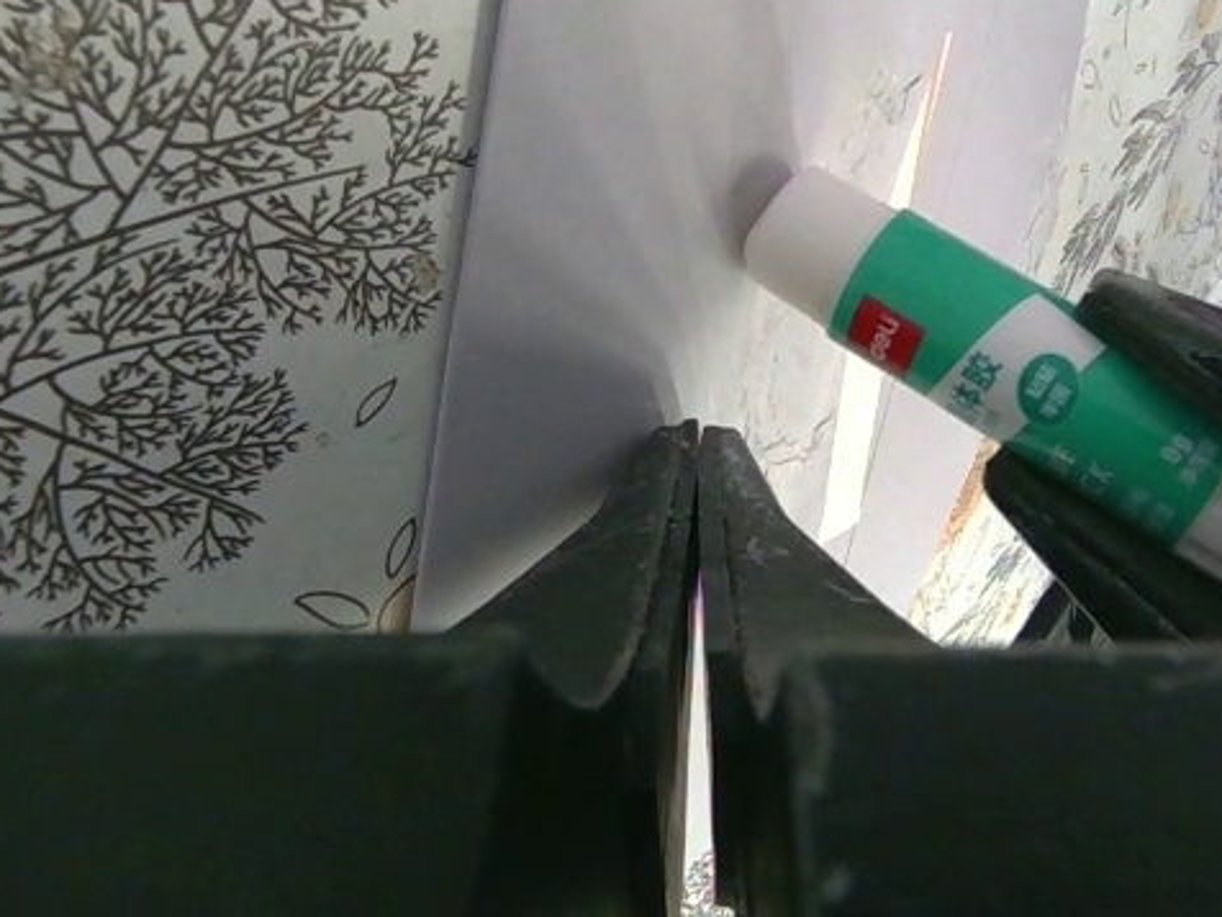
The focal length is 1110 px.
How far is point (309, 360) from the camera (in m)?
0.101
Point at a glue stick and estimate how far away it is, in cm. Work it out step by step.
Position in the image: (981, 340)
Opposite edges: (1006, 444), (1079, 326)
Apparent size = √((1079 - 1006)² + (444 - 326)²) = 139 px
Physical size ≈ 1.6 cm
Depth = focal length × physical size / apparent size = 1110 × 1.6 / 139 = 12.8 cm
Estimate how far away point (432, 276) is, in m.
0.110
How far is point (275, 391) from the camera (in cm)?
10.0
